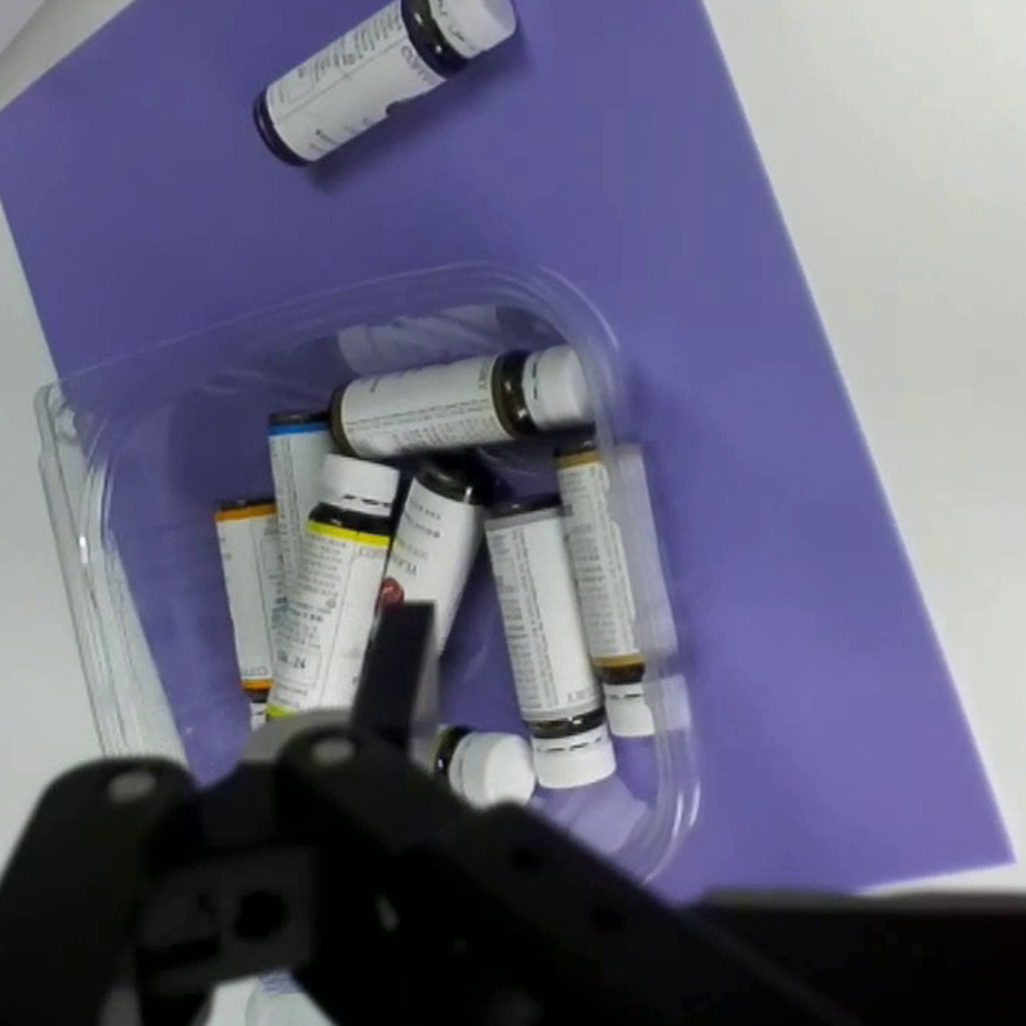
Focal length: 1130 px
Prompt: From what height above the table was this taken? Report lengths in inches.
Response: The camera is at 11.2 inches.

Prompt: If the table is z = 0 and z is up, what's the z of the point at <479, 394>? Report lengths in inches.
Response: Its height is 1.0 inches.

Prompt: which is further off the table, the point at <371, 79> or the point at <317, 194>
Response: The point at <371, 79> is higher.

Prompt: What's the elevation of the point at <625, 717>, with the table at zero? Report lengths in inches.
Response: Its height is 0.8 inches.

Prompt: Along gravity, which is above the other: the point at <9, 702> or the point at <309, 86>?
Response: The point at <309, 86> is higher.

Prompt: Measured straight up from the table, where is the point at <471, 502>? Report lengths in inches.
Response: Its height is 0.8 inches.

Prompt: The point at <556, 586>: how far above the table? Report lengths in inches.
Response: It's 0.9 inches up.

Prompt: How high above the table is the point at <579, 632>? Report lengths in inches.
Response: It's 0.8 inches up.

